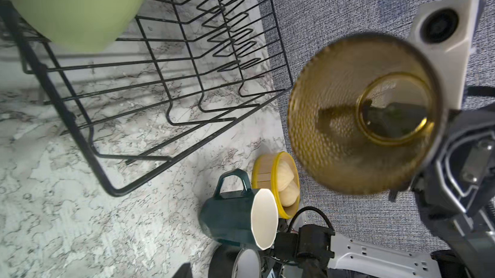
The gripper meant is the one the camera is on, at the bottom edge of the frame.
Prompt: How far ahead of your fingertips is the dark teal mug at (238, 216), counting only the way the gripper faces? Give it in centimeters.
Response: 15.5 cm or so.

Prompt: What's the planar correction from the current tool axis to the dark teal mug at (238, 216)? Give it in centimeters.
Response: Shift 0.7 cm left and 10.4 cm down.

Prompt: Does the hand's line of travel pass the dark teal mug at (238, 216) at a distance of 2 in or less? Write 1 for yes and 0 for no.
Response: 0

